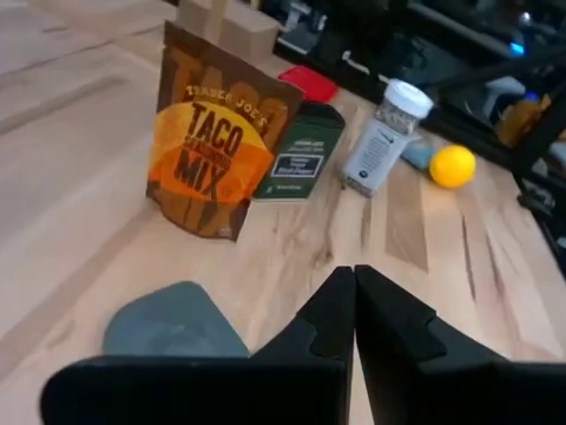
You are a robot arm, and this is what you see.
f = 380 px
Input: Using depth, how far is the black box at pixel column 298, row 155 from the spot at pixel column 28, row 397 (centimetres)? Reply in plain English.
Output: Close to 22.6 cm.
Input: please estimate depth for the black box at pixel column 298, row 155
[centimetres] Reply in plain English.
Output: Somewhere near 31.0 cm.
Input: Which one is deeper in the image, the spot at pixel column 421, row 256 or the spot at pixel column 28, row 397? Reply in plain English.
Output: The spot at pixel column 421, row 256 sits farther back.
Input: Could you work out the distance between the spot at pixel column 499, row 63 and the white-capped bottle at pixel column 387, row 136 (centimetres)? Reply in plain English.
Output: I'd say 38.4 cm.
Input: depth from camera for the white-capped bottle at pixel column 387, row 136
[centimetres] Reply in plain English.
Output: Depth: 35.6 cm.
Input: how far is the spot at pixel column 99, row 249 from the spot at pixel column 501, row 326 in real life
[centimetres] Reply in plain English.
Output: About 32.8 cm, straight-line.
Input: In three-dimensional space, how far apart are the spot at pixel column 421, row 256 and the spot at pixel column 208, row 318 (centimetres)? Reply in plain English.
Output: Looks like 22.0 cm.
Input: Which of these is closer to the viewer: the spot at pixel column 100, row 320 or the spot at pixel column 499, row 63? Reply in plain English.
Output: The spot at pixel column 100, row 320, by the look of it.
